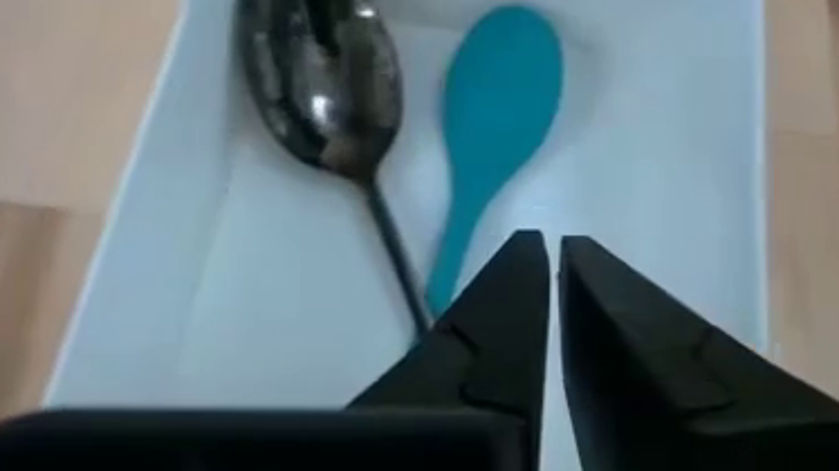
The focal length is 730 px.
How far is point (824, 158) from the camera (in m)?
0.243
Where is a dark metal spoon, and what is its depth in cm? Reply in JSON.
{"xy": [315, 43], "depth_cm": 20.8}
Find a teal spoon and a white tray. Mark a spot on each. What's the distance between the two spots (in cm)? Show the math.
Teal spoon: pixel (503, 72), depth ≈ 22.8 cm
White tray: pixel (241, 308), depth ≈ 20.7 cm
Difference in the image plane ≈ 10.2 cm
Depth difference = 22.8 − 20.7 = 2.1 cm
Straight-line distance = √(difference in the image plane² + depth difference²) = √(10.2² + 2.1²) = 10.4 cm
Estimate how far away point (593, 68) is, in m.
0.236
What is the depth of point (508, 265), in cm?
8.9
